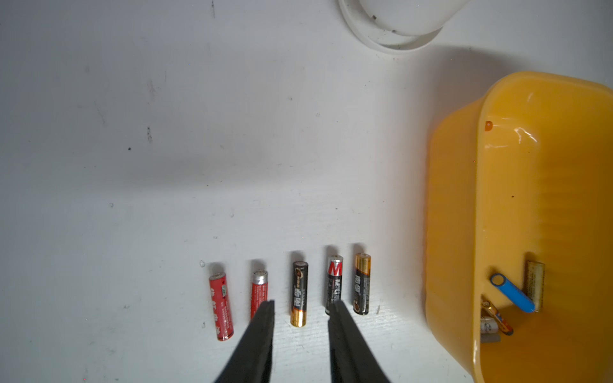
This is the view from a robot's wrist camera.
Operator: aim check on the red battery at 222,315, tolerance 5 cm
Robot: no
Operator: aim check on the black-and-silver battery at 335,259, tolerance 3.4 cm
Robot: no
Operator: aim check on the black-and-gold battery at 301,266, tolerance 2 cm
Robot: no
